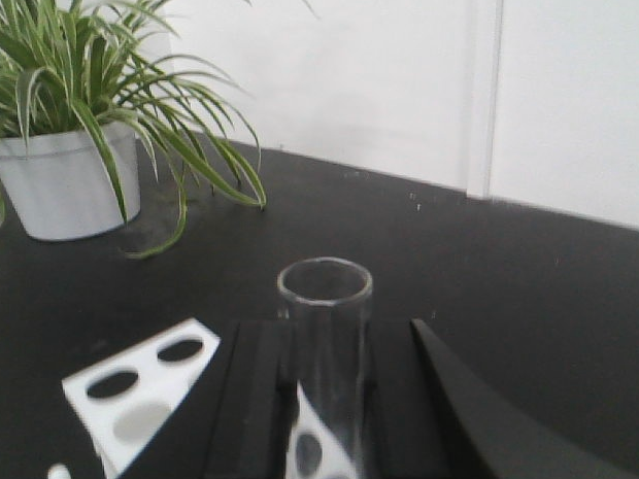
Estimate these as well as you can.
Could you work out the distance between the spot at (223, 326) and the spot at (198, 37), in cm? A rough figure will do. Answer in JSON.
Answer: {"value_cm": 76}
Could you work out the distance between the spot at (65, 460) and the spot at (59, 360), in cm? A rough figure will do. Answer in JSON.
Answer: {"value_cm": 11}
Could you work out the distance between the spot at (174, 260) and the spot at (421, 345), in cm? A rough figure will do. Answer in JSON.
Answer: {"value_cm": 50}
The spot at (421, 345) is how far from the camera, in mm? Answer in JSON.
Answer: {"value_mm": 98}
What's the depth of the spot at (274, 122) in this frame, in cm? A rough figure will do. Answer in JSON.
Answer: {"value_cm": 94}
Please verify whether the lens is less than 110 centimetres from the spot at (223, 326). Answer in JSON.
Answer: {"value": true}
